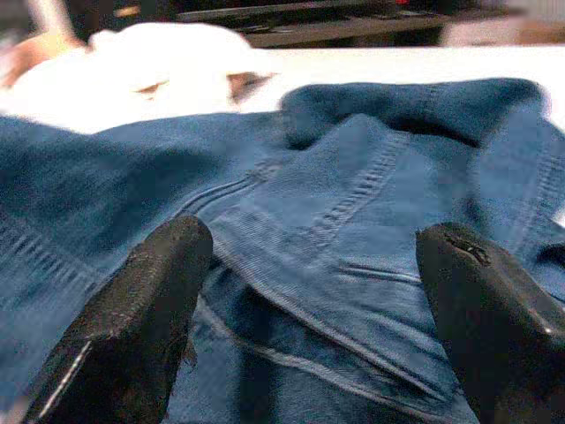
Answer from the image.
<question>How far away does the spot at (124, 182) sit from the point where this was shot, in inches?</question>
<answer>6.6 inches</answer>
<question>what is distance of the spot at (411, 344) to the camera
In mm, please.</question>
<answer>109 millimetres</answer>
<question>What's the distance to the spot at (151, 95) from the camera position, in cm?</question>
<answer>32.9 centimetres</answer>
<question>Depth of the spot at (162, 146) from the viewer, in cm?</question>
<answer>19.4 centimetres</answer>
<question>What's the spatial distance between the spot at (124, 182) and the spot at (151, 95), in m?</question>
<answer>0.192 metres</answer>
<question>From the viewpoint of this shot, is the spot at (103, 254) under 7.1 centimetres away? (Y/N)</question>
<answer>N</answer>
